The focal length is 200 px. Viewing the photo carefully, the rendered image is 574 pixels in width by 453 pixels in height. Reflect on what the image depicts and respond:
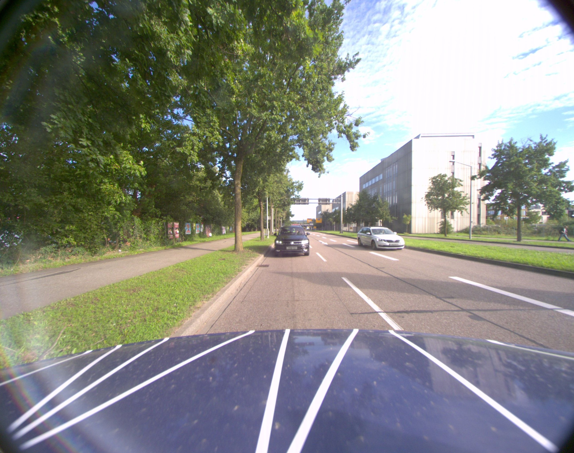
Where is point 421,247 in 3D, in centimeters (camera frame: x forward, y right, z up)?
(1224, 811, -114)

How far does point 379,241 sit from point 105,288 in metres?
13.0

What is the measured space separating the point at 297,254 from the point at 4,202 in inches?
389

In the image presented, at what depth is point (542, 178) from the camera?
19.2 metres

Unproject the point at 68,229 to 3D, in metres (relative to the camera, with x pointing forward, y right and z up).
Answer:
(6.80, -7.39, -0.02)

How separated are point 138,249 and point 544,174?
116ft

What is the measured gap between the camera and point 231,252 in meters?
12.5

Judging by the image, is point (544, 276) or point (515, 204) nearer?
point (544, 276)

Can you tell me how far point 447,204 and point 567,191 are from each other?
10.4 meters

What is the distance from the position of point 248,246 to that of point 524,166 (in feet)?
89.5

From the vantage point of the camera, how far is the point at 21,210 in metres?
7.01

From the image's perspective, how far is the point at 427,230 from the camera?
163 feet

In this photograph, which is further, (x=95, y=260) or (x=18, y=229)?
(x=95, y=260)

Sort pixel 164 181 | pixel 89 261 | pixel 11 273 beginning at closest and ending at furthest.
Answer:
pixel 11 273
pixel 89 261
pixel 164 181

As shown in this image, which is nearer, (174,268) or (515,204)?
(174,268)

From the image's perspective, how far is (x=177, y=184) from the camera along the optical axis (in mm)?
16302

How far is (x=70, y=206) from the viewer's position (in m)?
7.30

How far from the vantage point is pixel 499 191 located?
21.3 metres

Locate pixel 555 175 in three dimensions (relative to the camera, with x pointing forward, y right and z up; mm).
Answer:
(19615, 26037, 5147)

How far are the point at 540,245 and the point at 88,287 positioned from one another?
3001 cm

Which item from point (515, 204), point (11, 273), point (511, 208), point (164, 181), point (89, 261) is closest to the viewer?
point (11, 273)

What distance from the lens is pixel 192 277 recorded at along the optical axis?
648 centimetres

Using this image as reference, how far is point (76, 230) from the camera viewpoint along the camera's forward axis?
7.29m
